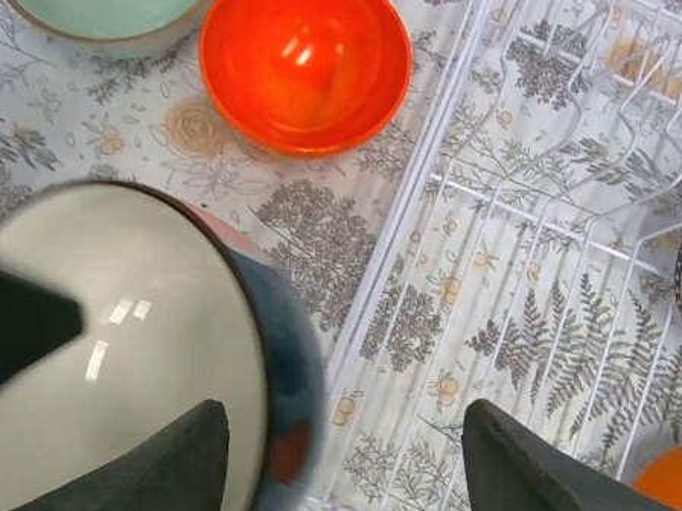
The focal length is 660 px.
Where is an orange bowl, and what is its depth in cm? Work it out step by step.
Pixel: (306, 46)
Opposite edges: (200, 59), (411, 59)
Size in pixels = 411 - 200 = 211 px
Real size ≈ 11.2 cm
Depth = focal length × real size / size in pixels = 660 × 11.2 / 211 = 35.0 cm
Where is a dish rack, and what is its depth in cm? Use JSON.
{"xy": [621, 102], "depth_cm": 42.8}
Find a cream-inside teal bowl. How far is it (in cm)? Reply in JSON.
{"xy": [128, 6], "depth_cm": 40.1}
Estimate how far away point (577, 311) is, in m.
0.40
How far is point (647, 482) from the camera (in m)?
0.35
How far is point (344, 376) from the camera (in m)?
0.38
